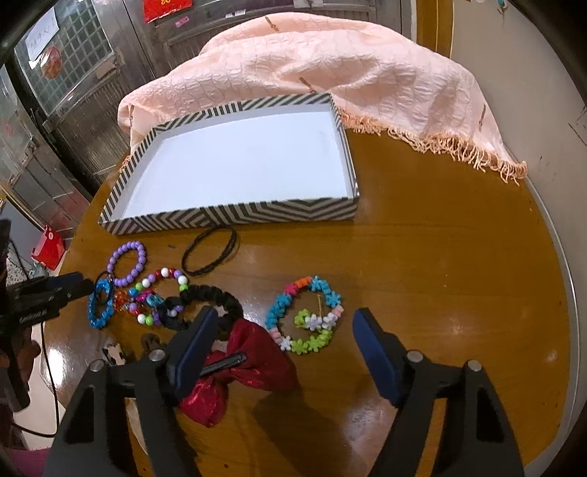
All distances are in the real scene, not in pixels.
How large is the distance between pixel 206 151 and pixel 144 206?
126 millimetres

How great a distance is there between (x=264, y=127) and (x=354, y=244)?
23.7 cm

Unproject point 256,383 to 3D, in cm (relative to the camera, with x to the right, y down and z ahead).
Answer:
(-2.1, 10.0, 14.6)

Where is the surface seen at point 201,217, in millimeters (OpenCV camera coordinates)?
(-84, -34, 219)

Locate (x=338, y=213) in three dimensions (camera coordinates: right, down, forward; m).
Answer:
(0.051, -0.035, 0.207)

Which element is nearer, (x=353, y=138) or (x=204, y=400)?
(x=204, y=400)

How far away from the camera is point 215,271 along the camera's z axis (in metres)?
0.212

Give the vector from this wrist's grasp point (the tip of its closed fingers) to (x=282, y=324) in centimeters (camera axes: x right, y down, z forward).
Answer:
(-0.2, 2.4, 4.9)

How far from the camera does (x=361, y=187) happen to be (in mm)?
238

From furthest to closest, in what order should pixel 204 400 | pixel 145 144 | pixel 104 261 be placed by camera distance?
pixel 145 144 → pixel 104 261 → pixel 204 400

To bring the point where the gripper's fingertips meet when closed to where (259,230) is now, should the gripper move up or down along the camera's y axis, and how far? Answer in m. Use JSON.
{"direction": "up", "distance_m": 0.057}

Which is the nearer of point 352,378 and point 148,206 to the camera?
point 352,378

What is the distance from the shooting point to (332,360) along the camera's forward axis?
15.8cm

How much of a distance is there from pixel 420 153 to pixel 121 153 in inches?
46.73

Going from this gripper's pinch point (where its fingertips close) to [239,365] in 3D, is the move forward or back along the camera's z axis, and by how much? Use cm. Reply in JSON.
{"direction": "forward", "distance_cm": 2.2}

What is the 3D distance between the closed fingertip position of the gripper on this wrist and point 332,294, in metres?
0.059

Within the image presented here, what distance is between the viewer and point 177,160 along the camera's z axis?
0.314m

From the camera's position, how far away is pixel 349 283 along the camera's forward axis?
0.186 meters

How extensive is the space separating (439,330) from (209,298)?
204 millimetres

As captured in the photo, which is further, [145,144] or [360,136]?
[145,144]

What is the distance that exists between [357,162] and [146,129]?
392mm

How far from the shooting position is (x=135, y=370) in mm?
60

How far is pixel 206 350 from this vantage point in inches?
3.53

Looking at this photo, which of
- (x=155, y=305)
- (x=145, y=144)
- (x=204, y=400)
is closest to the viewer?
(x=204, y=400)

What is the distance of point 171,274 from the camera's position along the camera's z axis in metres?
0.212

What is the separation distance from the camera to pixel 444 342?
0.144 metres

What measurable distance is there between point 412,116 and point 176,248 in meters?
0.374
